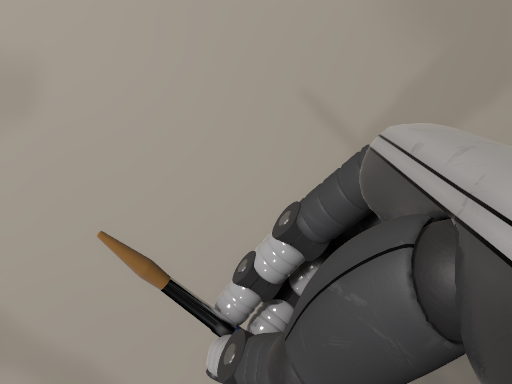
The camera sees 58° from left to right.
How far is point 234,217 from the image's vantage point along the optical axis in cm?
28.8

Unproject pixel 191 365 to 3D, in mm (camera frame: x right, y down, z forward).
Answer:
(-43, 115, 306)

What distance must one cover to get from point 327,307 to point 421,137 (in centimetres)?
4.8

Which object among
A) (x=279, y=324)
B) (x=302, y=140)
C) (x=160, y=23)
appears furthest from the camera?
(x=302, y=140)

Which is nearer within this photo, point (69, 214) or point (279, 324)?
point (279, 324)

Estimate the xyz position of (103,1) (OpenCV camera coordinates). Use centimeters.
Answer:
(-8.5, -10.6, 25.6)

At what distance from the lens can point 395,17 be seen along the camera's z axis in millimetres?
273

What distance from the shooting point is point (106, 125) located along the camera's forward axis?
0.270 m

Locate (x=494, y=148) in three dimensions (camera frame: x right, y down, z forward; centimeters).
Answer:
(4.8, -0.9, 9.4)

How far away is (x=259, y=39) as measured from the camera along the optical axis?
268 mm

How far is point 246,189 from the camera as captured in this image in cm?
28.6

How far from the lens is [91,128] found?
26.9 centimetres

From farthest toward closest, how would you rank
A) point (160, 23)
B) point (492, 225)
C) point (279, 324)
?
point (160, 23) > point (279, 324) > point (492, 225)

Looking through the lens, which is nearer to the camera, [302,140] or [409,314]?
[409,314]

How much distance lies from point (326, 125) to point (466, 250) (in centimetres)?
21.5

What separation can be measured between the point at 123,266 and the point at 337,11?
201mm

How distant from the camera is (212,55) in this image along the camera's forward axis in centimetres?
26.8

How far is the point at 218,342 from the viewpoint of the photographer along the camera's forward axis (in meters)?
0.160

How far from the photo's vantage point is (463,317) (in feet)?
0.237

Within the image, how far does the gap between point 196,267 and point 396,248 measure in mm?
221

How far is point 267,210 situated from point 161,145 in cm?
7.6

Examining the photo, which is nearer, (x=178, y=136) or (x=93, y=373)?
(x=178, y=136)

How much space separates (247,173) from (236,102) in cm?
4.3
